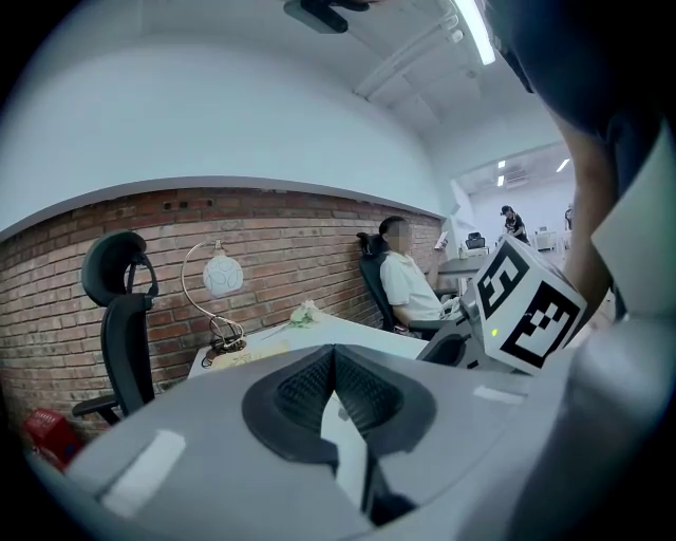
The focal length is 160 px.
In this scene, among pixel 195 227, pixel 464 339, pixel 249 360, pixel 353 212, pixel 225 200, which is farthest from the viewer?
pixel 353 212

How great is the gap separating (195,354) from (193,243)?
0.48 meters

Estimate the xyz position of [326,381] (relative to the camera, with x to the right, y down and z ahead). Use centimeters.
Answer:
(-0.4, 7.5, 9.1)

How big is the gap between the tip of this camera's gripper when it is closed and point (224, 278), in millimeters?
482

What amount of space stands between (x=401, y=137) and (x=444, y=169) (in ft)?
3.84

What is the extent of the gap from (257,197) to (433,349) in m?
0.90

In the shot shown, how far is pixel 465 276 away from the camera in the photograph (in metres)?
1.18

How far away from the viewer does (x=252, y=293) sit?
692 mm

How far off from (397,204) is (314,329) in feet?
4.23

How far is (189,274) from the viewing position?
0.54 metres

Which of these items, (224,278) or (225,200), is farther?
(225,200)

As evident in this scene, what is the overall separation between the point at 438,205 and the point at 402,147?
42.11 inches

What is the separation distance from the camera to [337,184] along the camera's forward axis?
2.901 ft

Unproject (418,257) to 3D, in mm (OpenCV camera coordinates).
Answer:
(983, -122, 1717)

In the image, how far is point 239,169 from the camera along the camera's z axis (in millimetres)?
564

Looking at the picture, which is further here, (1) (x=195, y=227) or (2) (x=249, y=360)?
(1) (x=195, y=227)

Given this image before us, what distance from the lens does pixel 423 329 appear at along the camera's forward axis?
2.138 ft

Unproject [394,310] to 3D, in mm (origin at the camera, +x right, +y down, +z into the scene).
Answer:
(363, 254, 904)

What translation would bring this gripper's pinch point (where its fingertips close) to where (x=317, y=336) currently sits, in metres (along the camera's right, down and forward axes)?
(-0.068, 0.200, 0.448)

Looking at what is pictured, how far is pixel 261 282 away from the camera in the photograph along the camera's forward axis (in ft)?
2.36

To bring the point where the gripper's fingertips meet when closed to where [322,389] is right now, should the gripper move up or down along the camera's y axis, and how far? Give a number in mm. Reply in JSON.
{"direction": "down", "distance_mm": 24}

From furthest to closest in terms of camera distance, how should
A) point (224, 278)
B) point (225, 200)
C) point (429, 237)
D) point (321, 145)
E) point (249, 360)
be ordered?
point (429, 237) → point (321, 145) → point (225, 200) → point (224, 278) → point (249, 360)

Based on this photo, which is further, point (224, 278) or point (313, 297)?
point (313, 297)

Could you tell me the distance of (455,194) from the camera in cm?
225.0

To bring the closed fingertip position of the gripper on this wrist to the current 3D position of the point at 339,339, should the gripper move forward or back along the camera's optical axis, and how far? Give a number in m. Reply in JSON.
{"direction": "forward", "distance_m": 0.404}

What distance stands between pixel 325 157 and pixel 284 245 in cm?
59.0

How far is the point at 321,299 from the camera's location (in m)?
0.91
